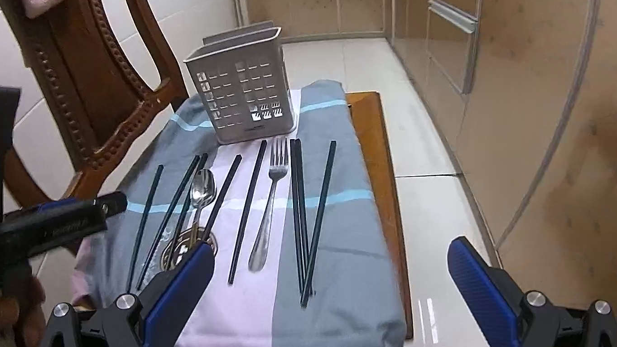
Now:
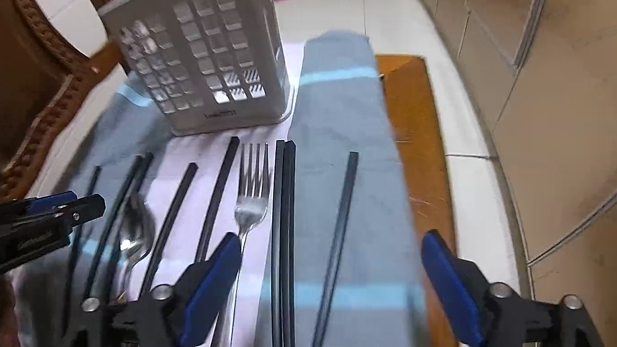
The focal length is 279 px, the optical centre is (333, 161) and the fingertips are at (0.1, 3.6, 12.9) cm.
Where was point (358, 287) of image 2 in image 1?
[339, 193]
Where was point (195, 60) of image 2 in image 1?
[244, 94]
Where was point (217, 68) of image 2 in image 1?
[256, 99]
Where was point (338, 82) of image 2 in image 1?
[323, 109]
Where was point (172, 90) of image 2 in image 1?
[225, 113]
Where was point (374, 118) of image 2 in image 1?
[345, 126]
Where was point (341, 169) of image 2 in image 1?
[327, 149]
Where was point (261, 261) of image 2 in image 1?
[286, 192]
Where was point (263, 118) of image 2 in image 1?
[280, 130]
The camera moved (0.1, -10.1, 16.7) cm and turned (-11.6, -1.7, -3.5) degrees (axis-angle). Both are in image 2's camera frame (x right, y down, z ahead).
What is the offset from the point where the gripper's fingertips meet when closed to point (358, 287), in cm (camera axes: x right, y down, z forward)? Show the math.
Match in image 1: (339, 193)
Lens distortion: small
Corrected for the turn = (339, 193) rotated by (11.6, 1.7, 3.5) degrees = (347, 137)
Disparity in y = 137 - 287 = -150 px
Pixels from centre = 137 - 161 = -24 px
Depth = (focal length * move down - pixels from centre * move ahead) / disparity = (279 * (-10.1) - (-24) * 16.7) / (-150) = (-2817.9 - (-400.8)) / (-150) = -2417.1 / (-150) = 16.1 cm
Right of the camera ~ 1.6 cm
Down from the camera ~ 7.8 cm
From the fingertips = (right, down, depth) - fingertips = (1.6, 7.8, 16.1) - (0.1, 3.6, 12.9) = (1.5, 4.2, 3.2) cm
Would the fingertips close on that exact spot? no
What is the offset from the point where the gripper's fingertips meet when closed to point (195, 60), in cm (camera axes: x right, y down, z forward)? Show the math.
Match in image 1: (244, 94)
Lens distortion: too large to triangulate
Depth ~ 20.0 cm
Right of the camera ~ -11.3 cm
Down from the camera ~ -8.4 cm
From the fingertips = (right, down, depth) - fingertips = (-11.3, -8.4, 20.0) - (0.1, 3.6, 12.9) = (-11.4, -12.0, 7.1) cm
Would the fingertips close on that exact spot? no
